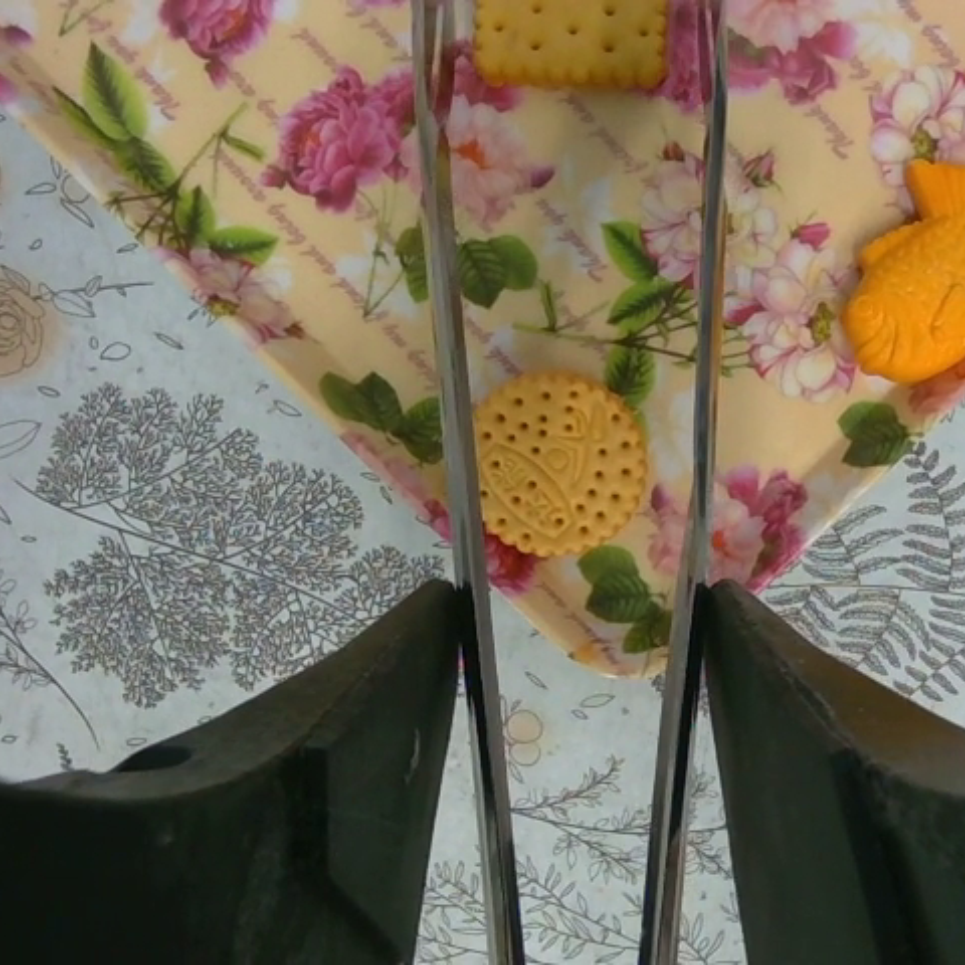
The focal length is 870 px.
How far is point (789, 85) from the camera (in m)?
0.219
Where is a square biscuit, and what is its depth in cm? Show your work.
Pixel: (549, 41)
Endpoints: (475, 44), (664, 44)
Apparent size = 664 − 475 = 189 px
Physical size ≈ 4.6 cm
Depth = focal length × physical size / apparent size = 870 × 4.6 / 189 = 21.2 cm
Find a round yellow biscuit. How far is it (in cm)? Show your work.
Pixel: (561, 451)
Endpoints: (555, 372), (569, 552)
Apparent size = √((569 − 555)² + (552 − 372)²) = 181 px
Physical size ≈ 4.6 cm
Depth = focal length × physical size / apparent size = 870 × 4.6 / 181 = 22.1 cm
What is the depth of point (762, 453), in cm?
23.2
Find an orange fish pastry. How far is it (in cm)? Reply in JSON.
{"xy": [941, 270], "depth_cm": 20.9}
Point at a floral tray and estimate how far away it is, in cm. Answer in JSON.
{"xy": [218, 109], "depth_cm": 22.3}
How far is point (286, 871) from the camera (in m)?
0.066
